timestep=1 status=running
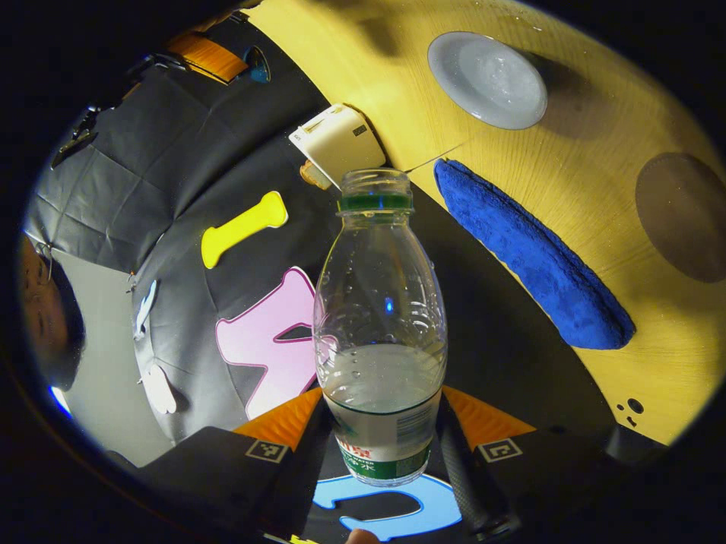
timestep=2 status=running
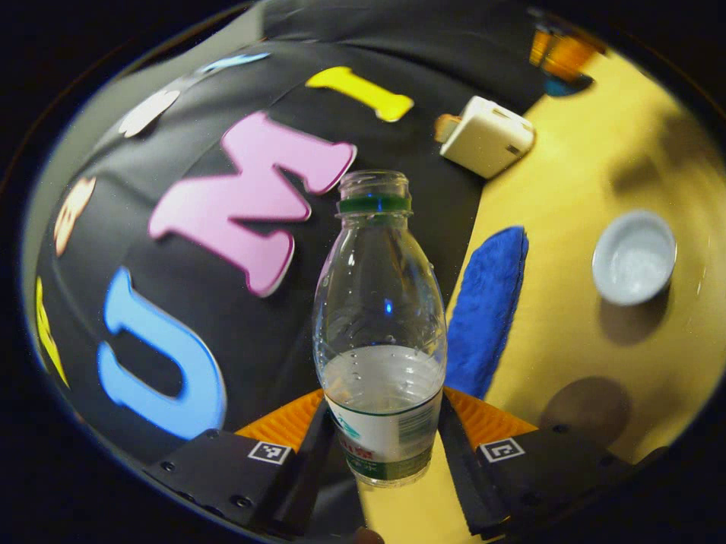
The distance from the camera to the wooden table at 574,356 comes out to 0.14 m.
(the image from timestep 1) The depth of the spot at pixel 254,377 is 0.43 m.
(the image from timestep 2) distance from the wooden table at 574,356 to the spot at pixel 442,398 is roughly 0.14 m
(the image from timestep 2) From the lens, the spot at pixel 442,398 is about 0.12 m away.
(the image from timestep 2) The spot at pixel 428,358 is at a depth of 0.09 m.
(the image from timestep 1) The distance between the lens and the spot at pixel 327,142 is 0.45 m.
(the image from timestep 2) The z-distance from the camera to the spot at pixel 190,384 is 0.29 m.
